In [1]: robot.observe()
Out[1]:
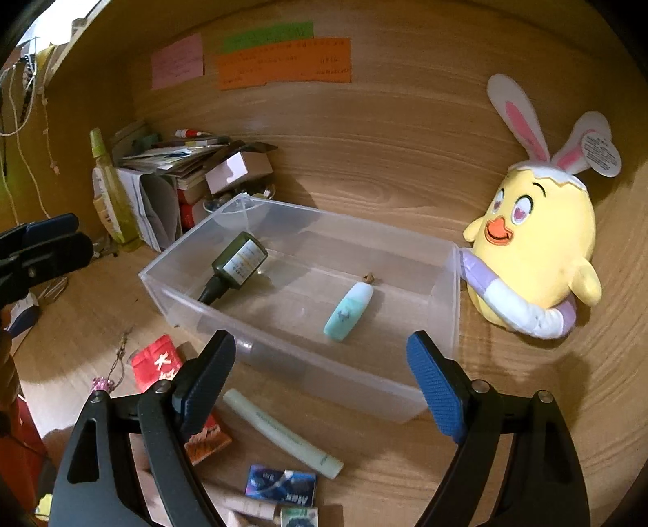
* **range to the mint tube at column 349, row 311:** 23 cm
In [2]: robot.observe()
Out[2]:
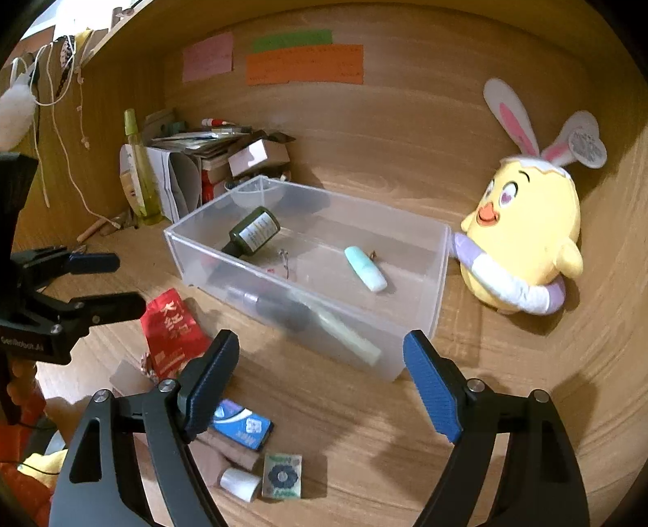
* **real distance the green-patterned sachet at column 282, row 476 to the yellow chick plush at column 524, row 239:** 27 cm
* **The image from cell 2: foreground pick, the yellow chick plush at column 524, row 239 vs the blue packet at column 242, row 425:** the blue packet
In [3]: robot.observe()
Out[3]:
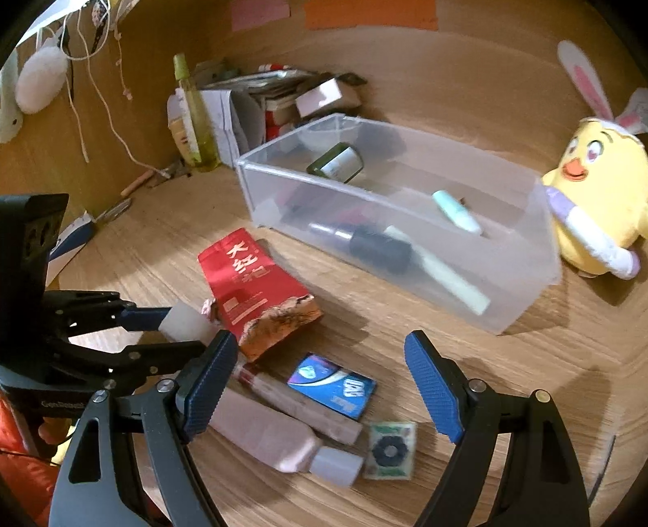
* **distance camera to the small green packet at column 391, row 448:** 10 cm
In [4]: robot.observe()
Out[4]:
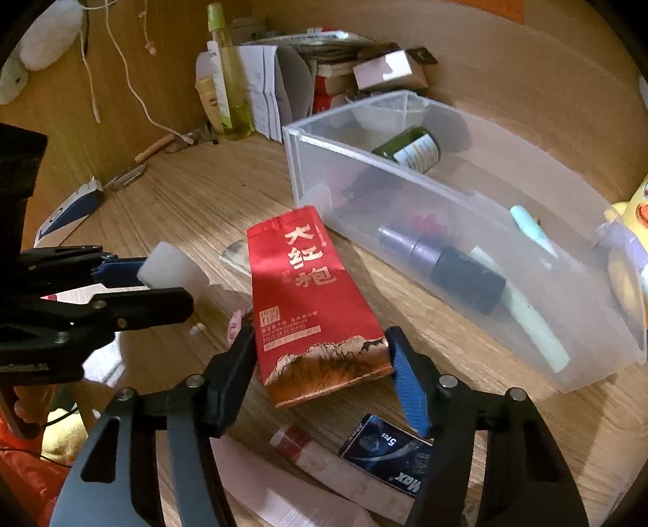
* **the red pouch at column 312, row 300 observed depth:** 12 cm
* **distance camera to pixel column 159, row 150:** 34 cm
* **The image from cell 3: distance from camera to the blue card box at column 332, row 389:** 14 cm
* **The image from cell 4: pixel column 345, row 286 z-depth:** 13 cm
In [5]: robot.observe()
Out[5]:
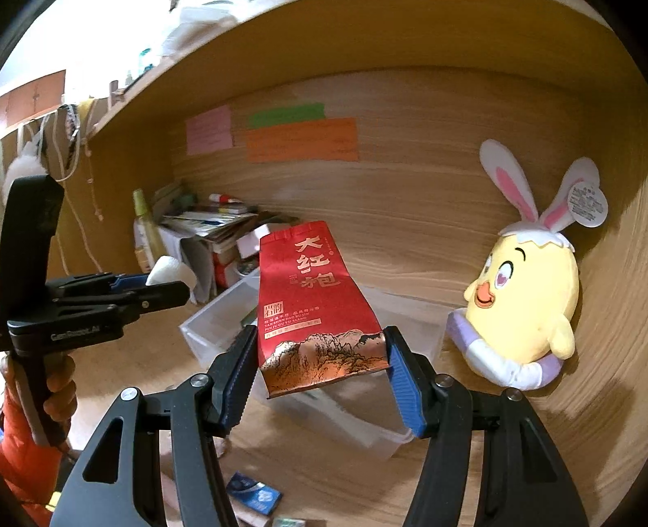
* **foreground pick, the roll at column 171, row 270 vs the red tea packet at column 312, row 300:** the red tea packet
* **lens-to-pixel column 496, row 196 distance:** 27 cm
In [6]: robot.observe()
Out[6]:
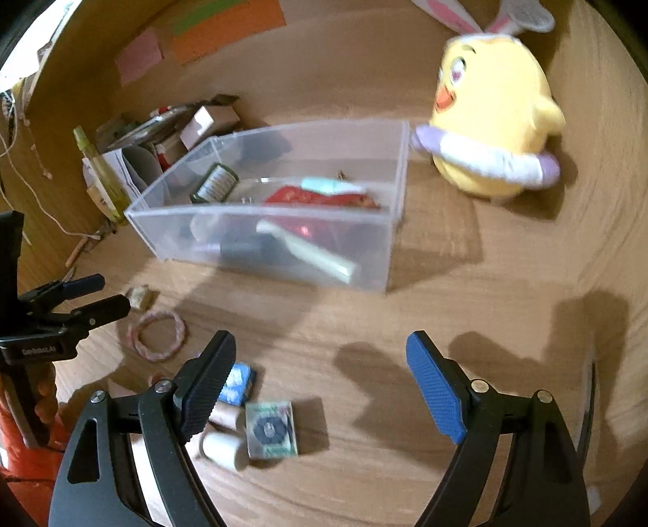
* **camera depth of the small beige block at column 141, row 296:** 21 cm
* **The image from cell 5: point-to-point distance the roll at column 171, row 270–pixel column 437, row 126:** 33 cm
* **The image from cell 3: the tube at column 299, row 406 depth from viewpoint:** 12 cm
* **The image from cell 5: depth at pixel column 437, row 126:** 26 cm
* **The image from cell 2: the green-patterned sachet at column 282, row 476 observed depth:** 12 cm
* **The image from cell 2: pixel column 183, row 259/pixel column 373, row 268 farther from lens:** pixel column 373, row 268
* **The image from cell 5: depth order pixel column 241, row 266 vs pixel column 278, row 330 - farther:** pixel column 241, row 266
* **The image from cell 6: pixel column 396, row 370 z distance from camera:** 14 cm
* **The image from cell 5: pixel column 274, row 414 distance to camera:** 23 cm
